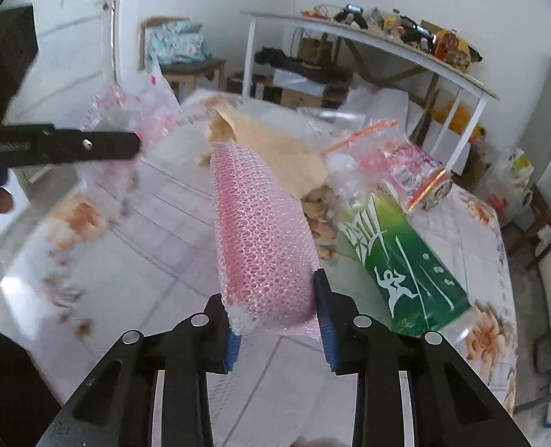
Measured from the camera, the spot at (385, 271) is 16.6 cm away.
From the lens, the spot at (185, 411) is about 4.1 cm away.
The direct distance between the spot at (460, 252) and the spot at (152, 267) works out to 37.0 cm.
